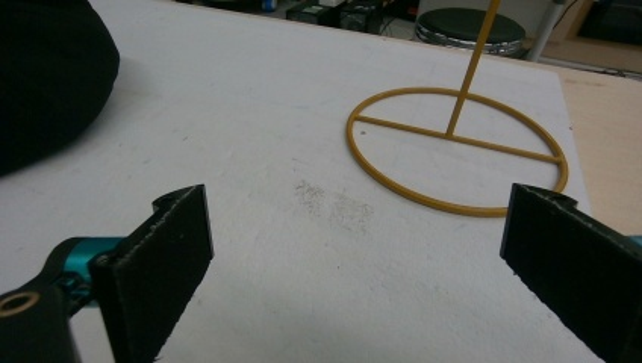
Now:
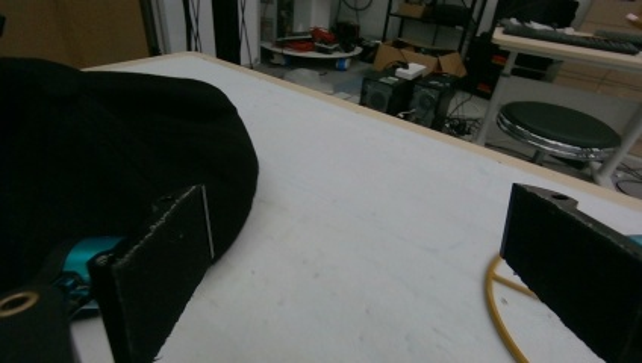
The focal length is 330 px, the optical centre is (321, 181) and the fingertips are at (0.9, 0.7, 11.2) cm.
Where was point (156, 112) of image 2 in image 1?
out of view
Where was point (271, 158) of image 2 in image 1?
[151, 60]
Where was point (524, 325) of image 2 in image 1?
[376, 146]
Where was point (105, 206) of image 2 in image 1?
out of view
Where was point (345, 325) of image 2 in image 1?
[209, 168]
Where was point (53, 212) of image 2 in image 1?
out of view
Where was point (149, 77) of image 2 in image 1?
out of view
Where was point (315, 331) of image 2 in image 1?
[178, 176]
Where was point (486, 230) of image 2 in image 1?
[359, 88]
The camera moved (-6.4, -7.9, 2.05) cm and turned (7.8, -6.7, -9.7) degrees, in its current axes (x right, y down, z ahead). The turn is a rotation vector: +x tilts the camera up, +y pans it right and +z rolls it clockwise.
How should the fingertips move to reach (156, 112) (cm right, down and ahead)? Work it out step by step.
Match in image 1: out of view, so can't triangulate
Depth by eye ≈ 23.4 cm
Right of the camera = (x − centre x) × depth ÷ focal length = (156 − 321) × 23.4 ÷ 330 = -11.7 cm
Down from the camera = (y − centre y) × depth ÷ focal length = (112 − 181) × 23.4 ÷ 330 = -4.9 cm
Offset = (right, down, depth) − fingertips = (-11.7, -4.9, 23.4) − (0.9, 0.7, 11.2) = (-12.6, -5.6, 12.2) cm
Would the fingertips close on that exact spot? no
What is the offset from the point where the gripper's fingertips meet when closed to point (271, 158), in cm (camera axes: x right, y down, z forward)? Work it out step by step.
Match in image 1: (151, 60)
Lens distortion: small
With the camera's turn undone = (151, 60) rotated by (-7.8, 6.7, 9.7) degrees = (220, 92)
Parallax in y = 92 − 158 = -66 px
Pixels from centre = 92 − 181 = -89 px
Depth = (focal length × move down − pixels from centre × move ahead) ÷ parallax = (330 × (-7.9) − (-89) × 2.05) ÷ (-66) = (-2607 − (-182.45)) ÷ (-66) = -2424.55 ÷ (-66) = 36.7 cm
Right of the camera = (x − centre x) × depth ÷ focal length = (271 − 321) × 36.7 ÷ 330 = -5.6 cm
Down from the camera = (y − centre y) × depth ÷ focal length = (158 − 181) × 36.7 ÷ 330 = -2.6 cm
Offset = (right, down, depth) − fingertips = (-5.6, -2.6, 36.7) − (0.9, 0.7, 11.2) = (-6.5, -3.3, 25.5) cm
Would the fingertips close on that exact spot? no
